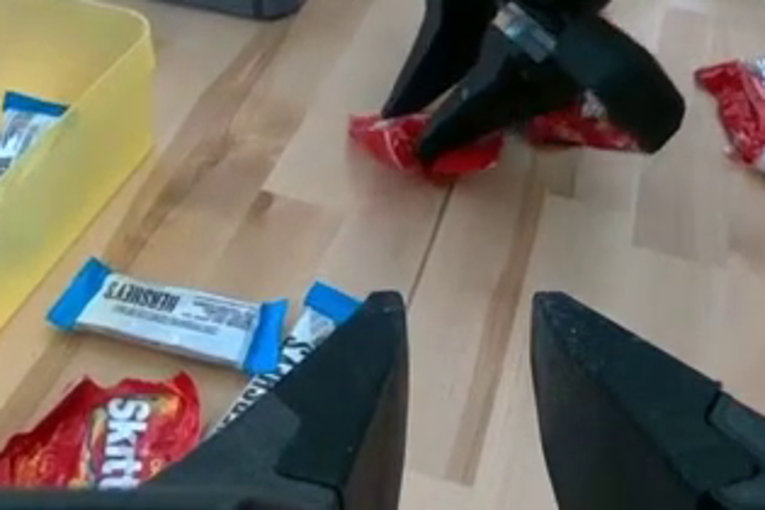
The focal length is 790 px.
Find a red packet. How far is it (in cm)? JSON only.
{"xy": [115, 433], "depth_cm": 27.7}
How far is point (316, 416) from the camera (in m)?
0.069
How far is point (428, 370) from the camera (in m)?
0.313
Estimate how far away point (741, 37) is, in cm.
49.3
